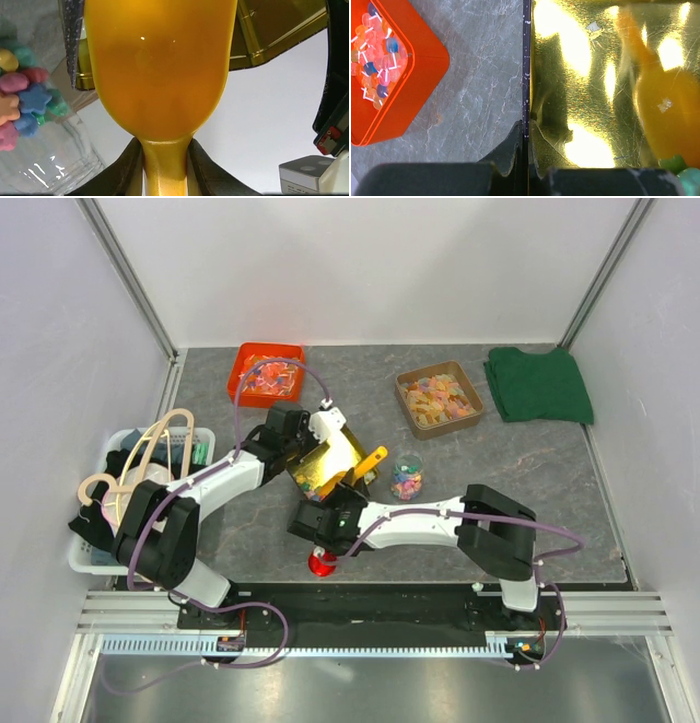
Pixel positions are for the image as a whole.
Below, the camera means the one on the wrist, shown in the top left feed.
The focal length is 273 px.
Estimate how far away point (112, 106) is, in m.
0.116
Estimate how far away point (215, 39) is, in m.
0.113
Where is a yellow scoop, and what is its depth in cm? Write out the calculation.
Location: (163, 36)
Opposite edges: (95, 87), (219, 99)
Span in the image = sqrt((219 - 95)^2 + (99 - 87)^2) = 125 px
Actual span: about 5.4 cm
Distance from the camera = focal length * actual span / span in the image = 273 * 5.4 / 125 = 11.8 cm
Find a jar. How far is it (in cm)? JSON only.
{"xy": [24, 132], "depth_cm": 20.2}
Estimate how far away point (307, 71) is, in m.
0.586
